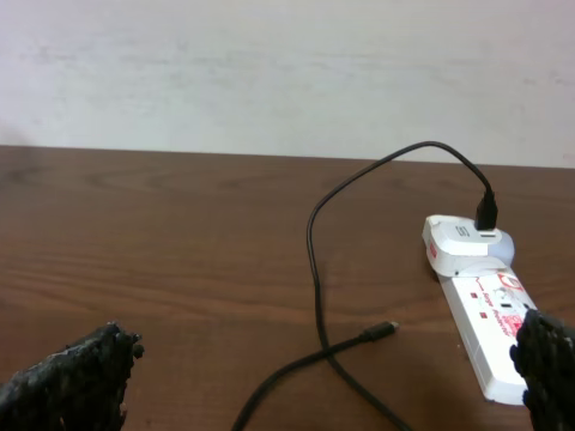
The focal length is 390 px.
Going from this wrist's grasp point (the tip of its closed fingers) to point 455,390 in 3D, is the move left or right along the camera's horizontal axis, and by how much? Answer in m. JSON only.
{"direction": "right", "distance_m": 0.110}

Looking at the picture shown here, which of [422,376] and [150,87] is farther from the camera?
[150,87]

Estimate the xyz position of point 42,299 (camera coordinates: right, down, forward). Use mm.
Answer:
(-211, 73, 347)

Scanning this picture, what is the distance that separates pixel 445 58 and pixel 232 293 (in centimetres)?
43.0

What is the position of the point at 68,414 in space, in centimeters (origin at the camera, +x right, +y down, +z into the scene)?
(-4.1, 3.8, 7.6)

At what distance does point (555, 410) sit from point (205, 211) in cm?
42.3

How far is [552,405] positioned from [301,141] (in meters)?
0.545

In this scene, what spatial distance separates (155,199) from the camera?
497 millimetres

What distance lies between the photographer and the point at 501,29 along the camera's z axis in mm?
500

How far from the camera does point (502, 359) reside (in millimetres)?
249

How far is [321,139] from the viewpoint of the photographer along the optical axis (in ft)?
1.957

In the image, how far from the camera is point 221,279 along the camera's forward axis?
0.365 metres

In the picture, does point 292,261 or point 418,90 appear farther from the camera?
point 418,90

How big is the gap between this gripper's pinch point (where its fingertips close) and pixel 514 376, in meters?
0.215

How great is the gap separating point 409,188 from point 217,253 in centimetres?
27.0

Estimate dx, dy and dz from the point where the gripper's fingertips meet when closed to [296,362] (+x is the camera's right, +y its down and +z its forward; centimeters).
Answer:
(0.1, 7.2, 18.7)

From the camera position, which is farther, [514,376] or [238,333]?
[238,333]

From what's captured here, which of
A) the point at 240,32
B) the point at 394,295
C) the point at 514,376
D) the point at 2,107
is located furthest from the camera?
the point at 2,107

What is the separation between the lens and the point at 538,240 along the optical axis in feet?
1.346

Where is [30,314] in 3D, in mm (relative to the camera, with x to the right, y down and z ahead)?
(-212, 82, 332)

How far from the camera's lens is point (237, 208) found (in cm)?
47.5

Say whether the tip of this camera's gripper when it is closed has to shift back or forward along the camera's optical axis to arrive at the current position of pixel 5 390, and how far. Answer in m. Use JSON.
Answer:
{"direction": "back", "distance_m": 0.025}

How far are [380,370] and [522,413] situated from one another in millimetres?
94

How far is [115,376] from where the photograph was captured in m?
0.092

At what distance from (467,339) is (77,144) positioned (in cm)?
62.5

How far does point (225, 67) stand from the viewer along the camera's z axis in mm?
556

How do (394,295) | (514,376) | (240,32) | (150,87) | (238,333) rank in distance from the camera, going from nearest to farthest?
(514,376)
(238,333)
(394,295)
(240,32)
(150,87)
